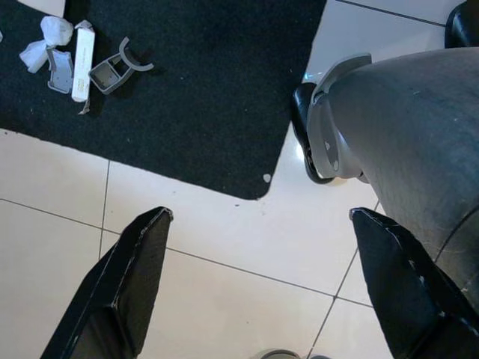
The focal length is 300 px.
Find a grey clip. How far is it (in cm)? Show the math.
Location: (110, 74)
Endpoints: (99, 90), (133, 57)
Size in pixels = √((133 − 99)² + (90 − 57)²) = 47 px
True size ≈ 9.2 cm
Depth = focal length × true size ÷ size in pixels = 300 × 9.2 ÷ 47 = 58.7 cm
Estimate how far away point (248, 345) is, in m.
0.798
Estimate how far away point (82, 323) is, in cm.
6.2
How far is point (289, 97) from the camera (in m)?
0.584
